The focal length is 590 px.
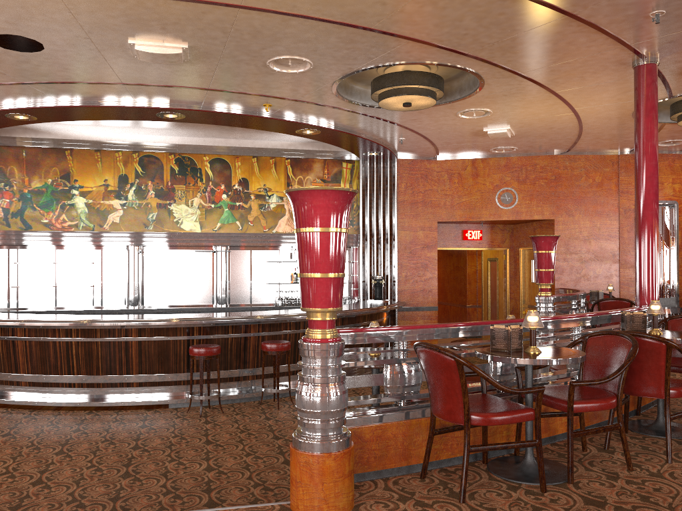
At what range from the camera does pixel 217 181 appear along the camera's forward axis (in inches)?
393

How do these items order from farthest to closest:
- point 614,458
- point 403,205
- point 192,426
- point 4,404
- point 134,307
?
point 403,205, point 134,307, point 4,404, point 192,426, point 614,458

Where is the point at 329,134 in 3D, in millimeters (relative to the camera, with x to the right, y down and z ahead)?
(-167, -1855, 8486)

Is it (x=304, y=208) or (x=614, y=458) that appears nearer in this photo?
(x=304, y=208)

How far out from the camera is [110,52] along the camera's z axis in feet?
17.8

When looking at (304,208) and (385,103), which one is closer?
(304,208)

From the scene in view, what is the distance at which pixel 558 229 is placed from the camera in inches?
399

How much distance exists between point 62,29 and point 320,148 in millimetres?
5788

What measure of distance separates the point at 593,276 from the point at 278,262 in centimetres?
545

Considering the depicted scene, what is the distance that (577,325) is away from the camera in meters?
4.39

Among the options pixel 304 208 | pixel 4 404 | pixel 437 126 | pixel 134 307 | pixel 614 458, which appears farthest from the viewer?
pixel 134 307

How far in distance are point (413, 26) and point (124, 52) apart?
8.62 ft

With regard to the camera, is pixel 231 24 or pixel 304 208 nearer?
pixel 304 208

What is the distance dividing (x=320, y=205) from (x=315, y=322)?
589 mm

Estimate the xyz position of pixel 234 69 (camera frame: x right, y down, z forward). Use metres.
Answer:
(-1.06, -1.93, 5.88)

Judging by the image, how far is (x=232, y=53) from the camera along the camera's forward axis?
5.44m

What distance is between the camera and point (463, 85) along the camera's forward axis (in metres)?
6.81

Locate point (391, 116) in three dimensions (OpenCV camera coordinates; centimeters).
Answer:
(67, -193, 774)

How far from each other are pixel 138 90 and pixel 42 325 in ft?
9.32

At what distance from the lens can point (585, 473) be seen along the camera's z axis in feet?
11.5

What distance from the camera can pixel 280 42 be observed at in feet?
17.0

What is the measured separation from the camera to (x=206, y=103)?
7085mm

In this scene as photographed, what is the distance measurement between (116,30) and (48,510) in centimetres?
372
